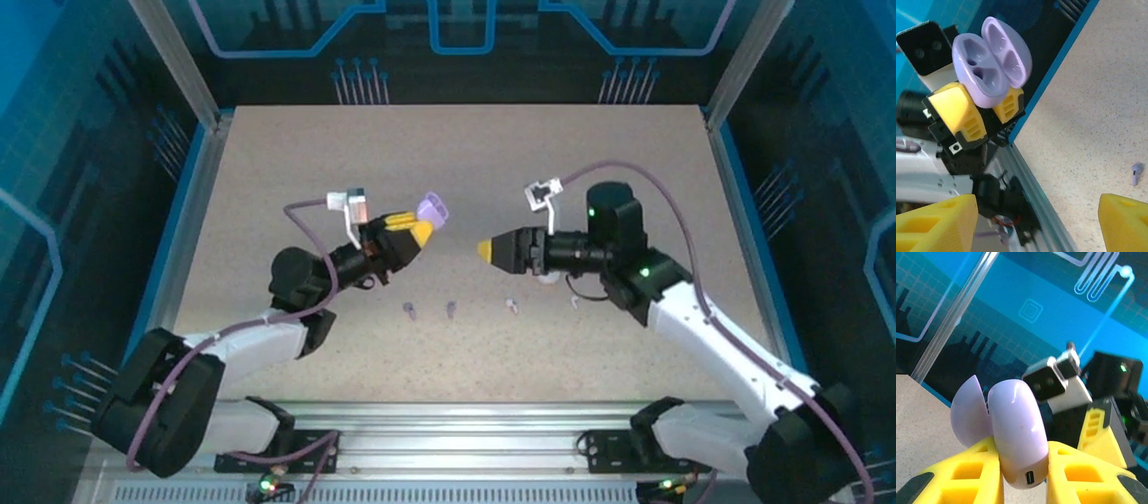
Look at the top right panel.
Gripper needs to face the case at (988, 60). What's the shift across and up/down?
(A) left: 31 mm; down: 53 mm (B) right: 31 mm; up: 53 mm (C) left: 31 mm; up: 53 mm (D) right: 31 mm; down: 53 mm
C
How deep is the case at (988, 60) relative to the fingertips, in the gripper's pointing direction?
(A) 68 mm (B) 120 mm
A
